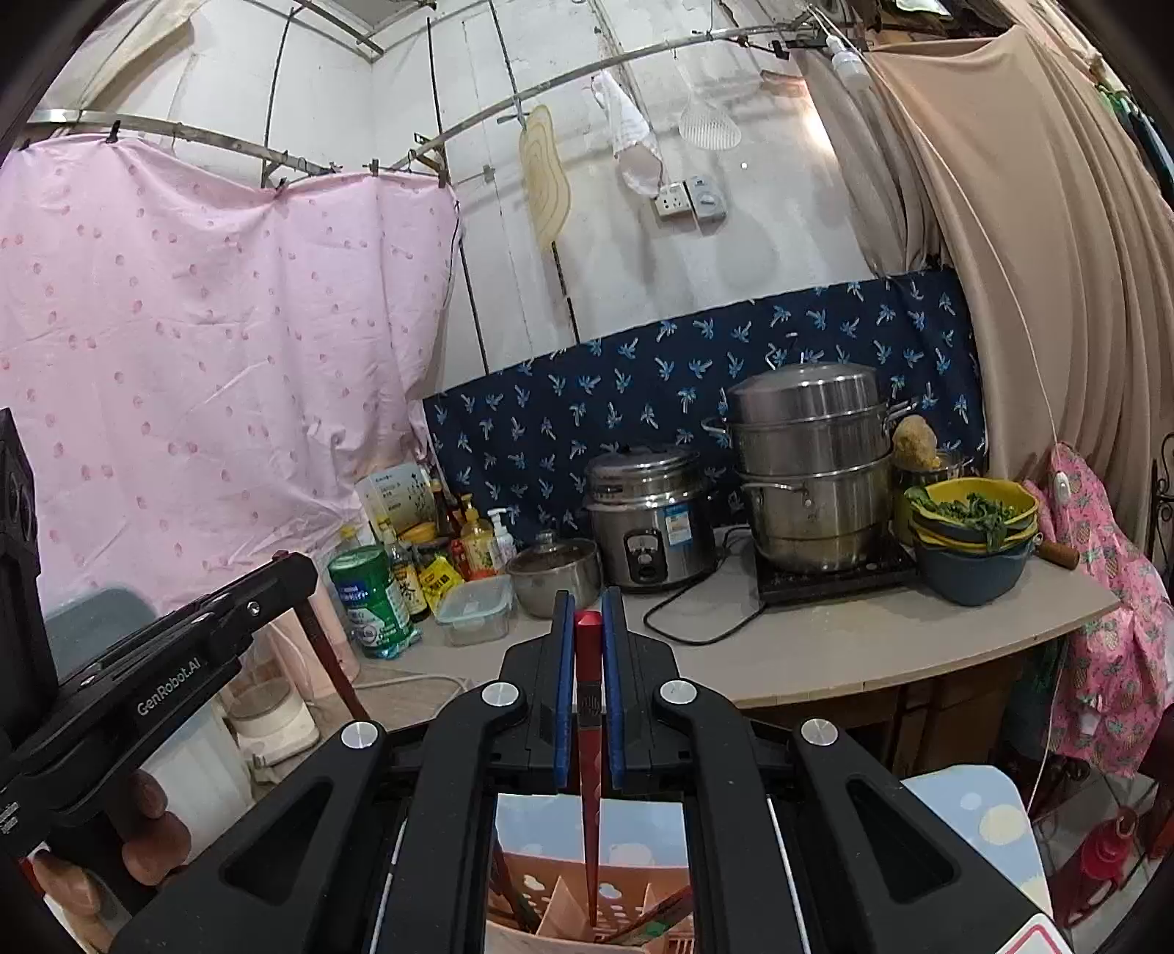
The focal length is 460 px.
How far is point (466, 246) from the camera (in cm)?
118.7
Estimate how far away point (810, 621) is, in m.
0.630
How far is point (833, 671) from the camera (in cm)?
49.9
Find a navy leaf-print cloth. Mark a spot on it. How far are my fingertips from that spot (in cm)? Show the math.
Where the fingertips would meet: pixel (593, 618), depth ≈ 12.9 cm
Navy leaf-print cloth: pixel (515, 435), depth ≈ 118.4 cm
Forward = object depth − fingertip depth = 118.4 − 12.9 = 105.5 cm
Right of the fingertips ≈ -19.7 cm
Down from the fingertips ≈ -18.8 cm
Distance = √(forward² + right² + down²) = √(105.5² + (-19.7)² + (-18.8)²) = 109.0 cm
